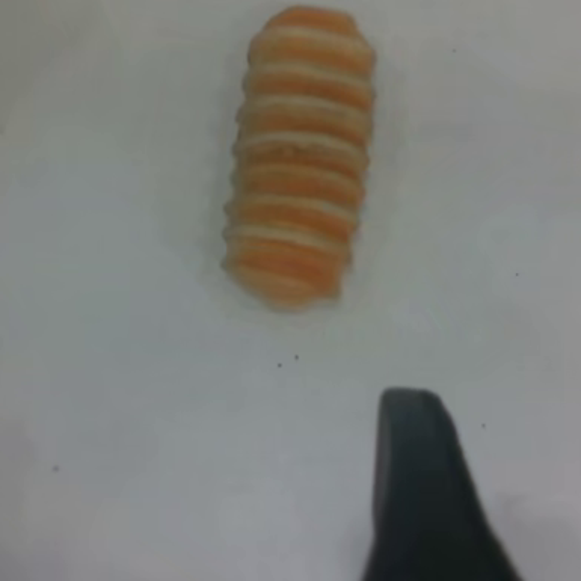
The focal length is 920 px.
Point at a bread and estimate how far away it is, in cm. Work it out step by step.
Position in the image: (305, 113)
Endpoints: (283, 305), (318, 8)
Size in pixels = sqrt((318 - 283)^2 + (305 - 8)^2) = 299 px
Actual size ≈ 14.7 cm
Distance from the camera = focal length * actual size / size in pixels = 920 * 14.7 / 299 = 45.2 cm
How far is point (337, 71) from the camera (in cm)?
43.0
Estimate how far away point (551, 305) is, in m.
0.425
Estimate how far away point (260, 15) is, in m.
0.487
